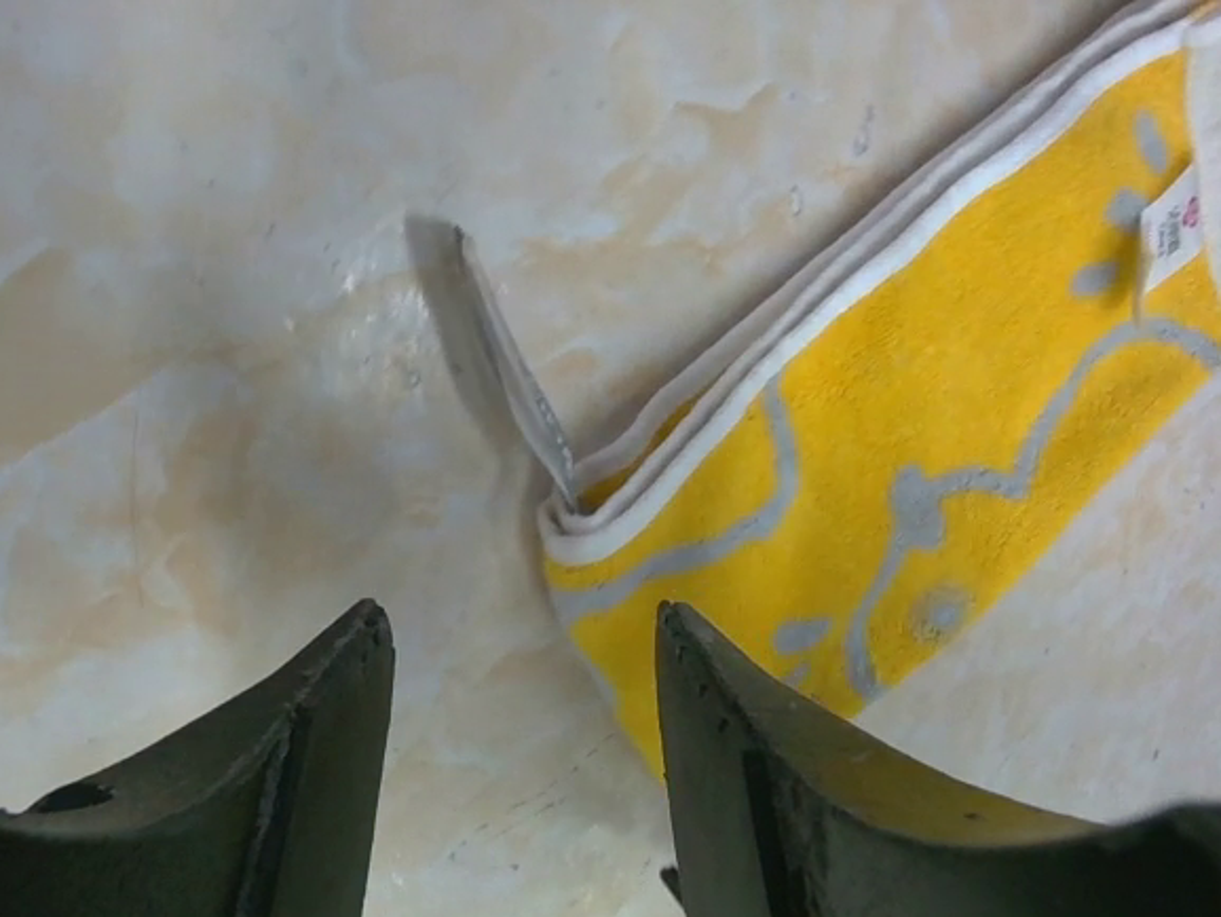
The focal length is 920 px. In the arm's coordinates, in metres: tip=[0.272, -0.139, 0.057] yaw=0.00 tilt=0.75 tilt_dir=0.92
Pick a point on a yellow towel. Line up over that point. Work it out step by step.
Yellow towel: pixel (858, 465)
Spot straight below the gripper: (412, 544)
Offset right in the image ≈ 0.115 m
Offset up in the image ≈ 0.005 m
Image right, in the arm's axes = (cos(yaw), sin(yaw)) = (cos(0.00), sin(0.00)) = (1.000, 0.000)
Image up, in the arm's axes = (-sin(yaw), cos(yaw)) = (0.000, 1.000)
Move = offset right · image right + offset up · image up = 0.115 · (1.000, 0.000) + 0.005 · (0.000, 1.000) = (0.115, 0.005) m
Target = tip + move = (0.272, -0.139) + (0.115, 0.005) = (0.387, -0.134) m
Distance to move = √(0.115² + 0.005²) = 0.115 m
Lined up before moving (within 0.02 m)? 0.115 ≥ 0.02, so no
